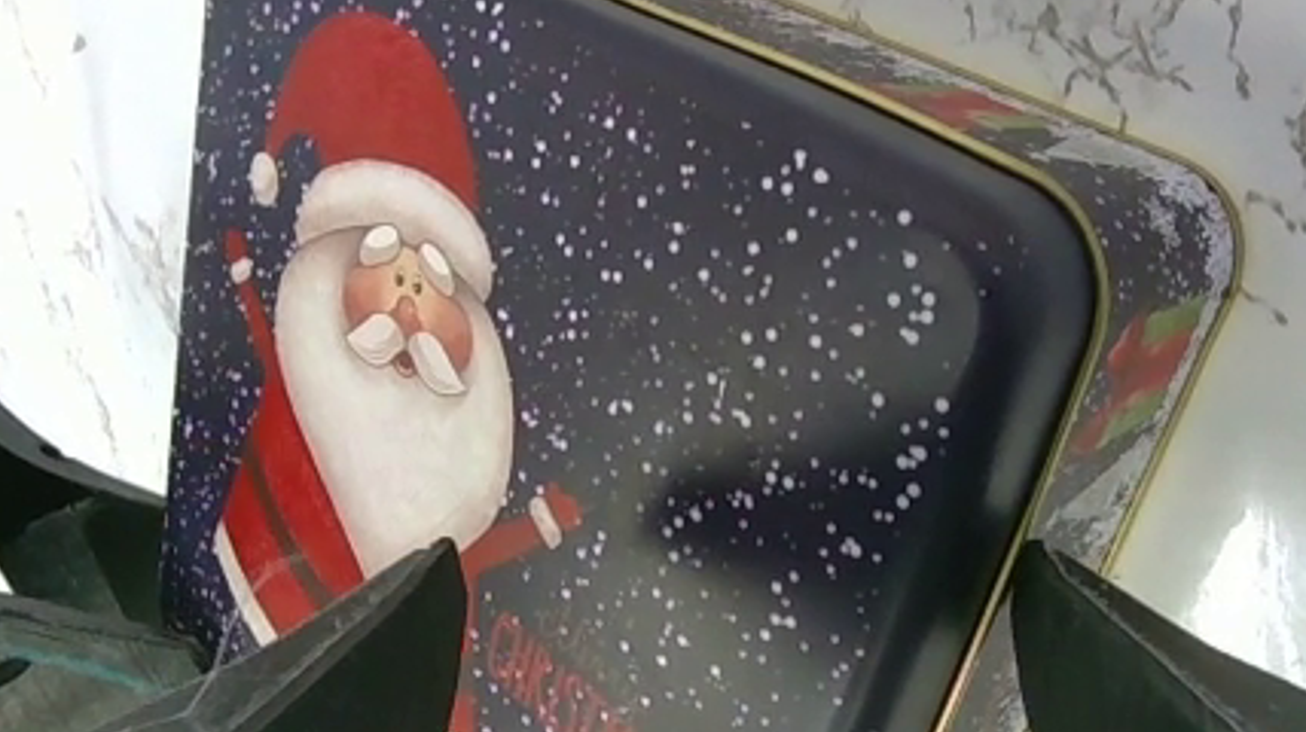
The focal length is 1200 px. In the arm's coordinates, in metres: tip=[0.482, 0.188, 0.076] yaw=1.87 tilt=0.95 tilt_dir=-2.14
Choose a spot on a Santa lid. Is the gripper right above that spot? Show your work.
Santa lid: at (364, 89)
Where the gripper would land: (732, 577)
Error right in the picture ~ -0.071 m
Error up in the picture ~ 0.063 m
Picture right, in the arm's axes = (cos(yaw), sin(yaw)) = (cos(1.87), sin(1.87)) = (-0.295, 0.956)
Picture up, in the arm's axes = (-sin(yaw), cos(yaw)) = (-0.956, -0.295)
Move = error right * picture right + error up * picture up = -0.071 * (-0.295, 0.956) + 0.063 * (-0.956, -0.295) = (-0.039, -0.086) m
New position = tip + move = (0.482, 0.188) + (-0.039, -0.086) = (0.443, 0.102) m
Length of the move = sqrt((-0.039)**2 + (-0.086)**2) = 0.094 m
Lined up (within 0.02 m)? 0.094 >= 0.02, so no
